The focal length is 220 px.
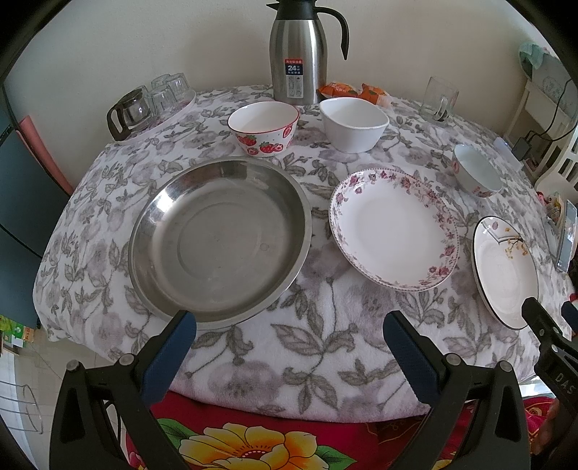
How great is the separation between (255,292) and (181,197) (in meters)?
0.184

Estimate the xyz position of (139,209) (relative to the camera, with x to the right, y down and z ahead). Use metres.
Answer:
(-0.246, -0.064, 0.306)

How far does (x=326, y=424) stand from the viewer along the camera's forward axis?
16.6cm

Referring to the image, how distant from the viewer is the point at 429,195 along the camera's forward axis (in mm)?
266

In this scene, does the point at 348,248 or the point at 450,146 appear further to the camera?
the point at 450,146

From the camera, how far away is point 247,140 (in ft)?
0.974

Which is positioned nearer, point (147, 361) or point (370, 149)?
point (147, 361)

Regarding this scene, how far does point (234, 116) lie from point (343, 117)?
0.197 m

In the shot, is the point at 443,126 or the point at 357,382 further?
the point at 443,126

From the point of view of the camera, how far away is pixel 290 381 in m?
0.193

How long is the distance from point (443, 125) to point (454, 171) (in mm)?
229

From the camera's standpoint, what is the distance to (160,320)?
226 mm

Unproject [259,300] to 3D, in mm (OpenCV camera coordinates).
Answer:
(-27, 49, 207)

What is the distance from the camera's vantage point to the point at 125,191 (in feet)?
1.084

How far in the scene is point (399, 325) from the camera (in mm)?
87

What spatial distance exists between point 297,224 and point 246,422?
0.222 m

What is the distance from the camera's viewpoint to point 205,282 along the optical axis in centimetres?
24.7
